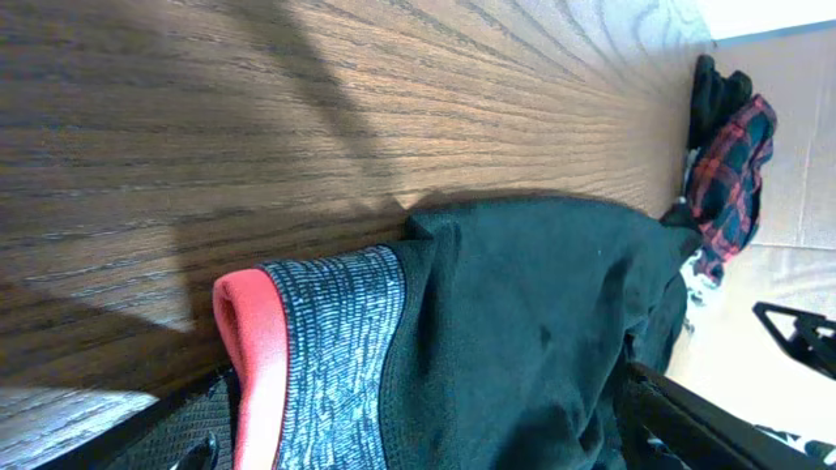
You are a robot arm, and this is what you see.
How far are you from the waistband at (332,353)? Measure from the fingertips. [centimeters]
2.0cm
